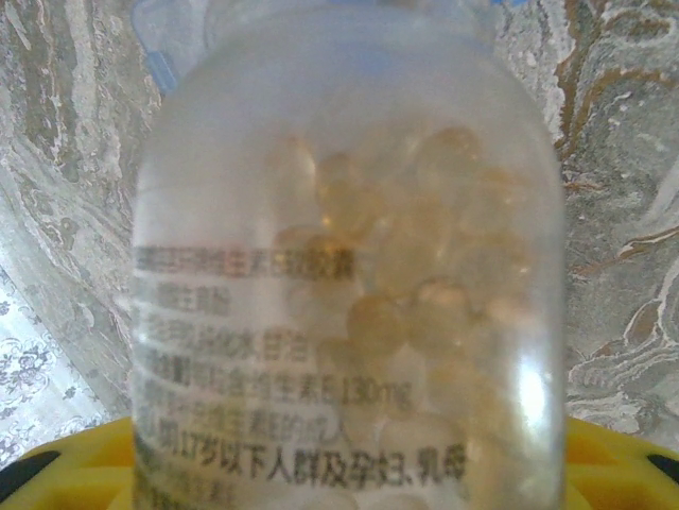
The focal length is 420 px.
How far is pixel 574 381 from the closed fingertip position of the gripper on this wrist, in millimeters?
82

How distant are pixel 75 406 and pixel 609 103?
524 millimetres

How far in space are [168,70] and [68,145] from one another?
89 mm

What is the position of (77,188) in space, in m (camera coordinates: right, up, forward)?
(-0.136, 0.034, 0.211)

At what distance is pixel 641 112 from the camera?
0.085 m

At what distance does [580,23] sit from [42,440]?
53.3 cm

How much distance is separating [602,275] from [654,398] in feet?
0.151

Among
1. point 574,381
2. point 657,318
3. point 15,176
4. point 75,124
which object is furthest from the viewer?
point 15,176

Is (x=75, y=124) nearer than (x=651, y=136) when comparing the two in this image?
No

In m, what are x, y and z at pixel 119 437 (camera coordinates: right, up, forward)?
(-0.038, -0.030, 0.069)

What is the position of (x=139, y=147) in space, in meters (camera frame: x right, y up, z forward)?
(-0.084, 0.044, 0.169)

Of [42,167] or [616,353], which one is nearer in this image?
[616,353]

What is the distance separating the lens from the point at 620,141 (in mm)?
89

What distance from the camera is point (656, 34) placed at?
7.7 cm

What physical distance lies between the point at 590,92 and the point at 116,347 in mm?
345

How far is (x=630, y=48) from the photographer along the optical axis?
8.0 cm

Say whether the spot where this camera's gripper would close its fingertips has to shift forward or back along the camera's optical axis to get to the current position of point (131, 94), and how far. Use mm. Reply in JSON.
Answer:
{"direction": "forward", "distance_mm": 60}

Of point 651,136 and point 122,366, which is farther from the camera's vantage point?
point 122,366

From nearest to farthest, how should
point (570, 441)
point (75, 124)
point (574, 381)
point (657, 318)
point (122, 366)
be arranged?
point (570, 441) → point (657, 318) → point (574, 381) → point (75, 124) → point (122, 366)

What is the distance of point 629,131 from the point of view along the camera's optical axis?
88 mm

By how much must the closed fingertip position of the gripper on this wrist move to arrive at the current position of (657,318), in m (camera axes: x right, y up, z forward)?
(0.080, 0.019, 0.014)

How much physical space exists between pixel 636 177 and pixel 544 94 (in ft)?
0.091

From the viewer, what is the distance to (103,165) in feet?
0.615

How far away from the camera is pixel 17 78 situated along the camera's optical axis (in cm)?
18.1

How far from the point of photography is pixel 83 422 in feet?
1.463

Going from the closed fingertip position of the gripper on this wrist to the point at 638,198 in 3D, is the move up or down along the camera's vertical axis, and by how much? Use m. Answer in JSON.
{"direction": "up", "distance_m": 0.048}

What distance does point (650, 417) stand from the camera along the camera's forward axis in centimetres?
12.6
